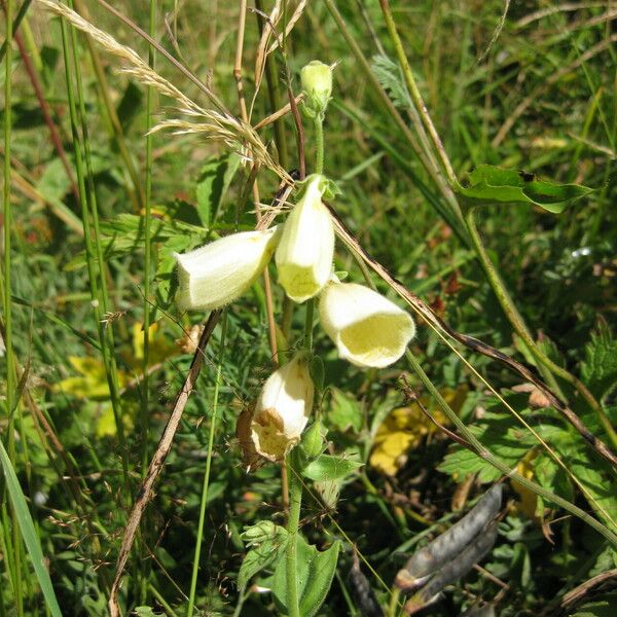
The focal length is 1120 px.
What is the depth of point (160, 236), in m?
0.390
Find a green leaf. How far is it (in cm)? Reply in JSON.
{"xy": [518, 189], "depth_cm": 31.7}
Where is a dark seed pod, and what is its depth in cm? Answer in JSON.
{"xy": [449, 541], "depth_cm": 33.0}
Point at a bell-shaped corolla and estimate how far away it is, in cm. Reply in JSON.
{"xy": [306, 244], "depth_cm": 28.9}
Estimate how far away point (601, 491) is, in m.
0.353
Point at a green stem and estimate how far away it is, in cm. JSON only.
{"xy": [88, 237], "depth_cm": 35.4}
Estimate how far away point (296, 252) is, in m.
0.288
